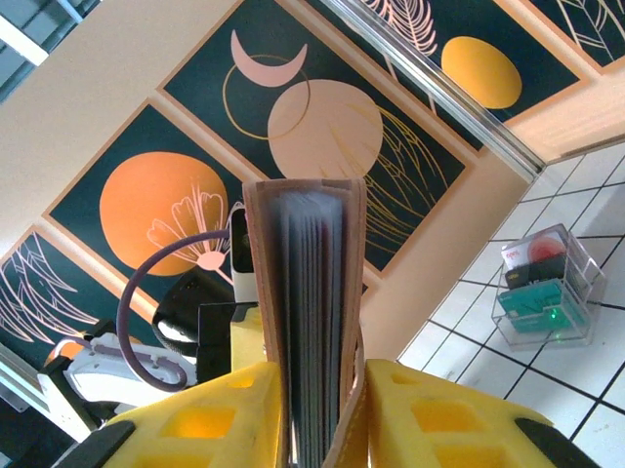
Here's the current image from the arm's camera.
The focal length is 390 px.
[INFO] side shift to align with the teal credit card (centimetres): 25.9 to the right
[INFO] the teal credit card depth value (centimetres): 43.3
